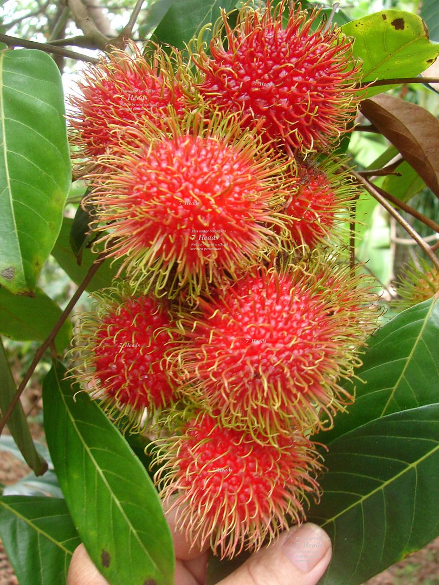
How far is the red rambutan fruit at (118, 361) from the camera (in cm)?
18.8
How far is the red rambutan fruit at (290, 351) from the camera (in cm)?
17.1
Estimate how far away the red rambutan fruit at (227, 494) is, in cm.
17.6
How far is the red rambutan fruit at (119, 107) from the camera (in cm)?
18.7
